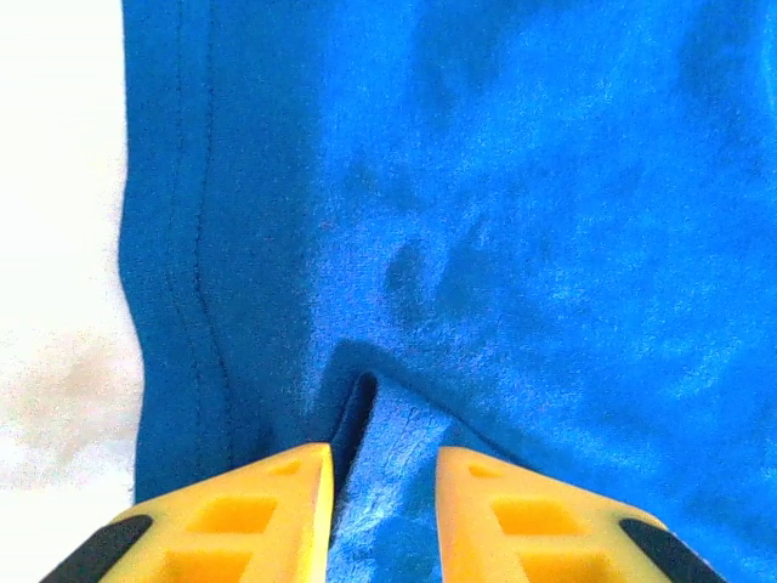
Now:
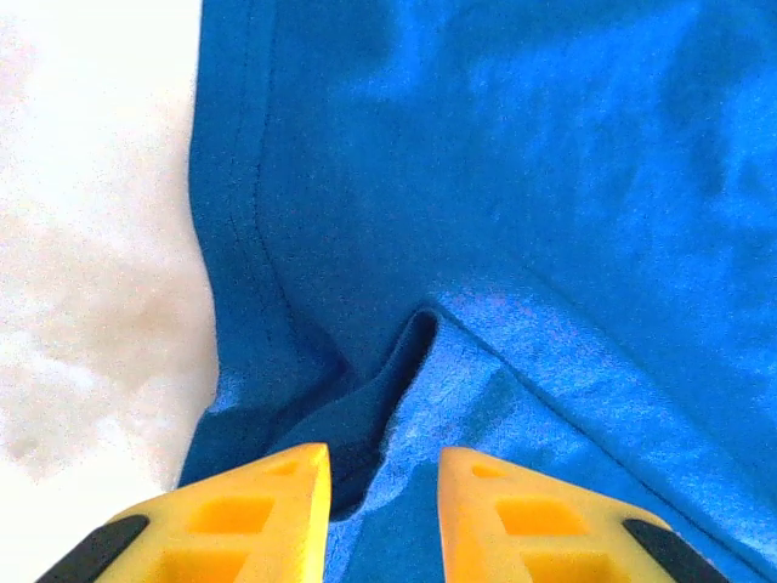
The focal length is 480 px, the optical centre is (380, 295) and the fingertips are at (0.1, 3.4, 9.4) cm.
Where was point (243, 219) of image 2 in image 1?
[182, 279]
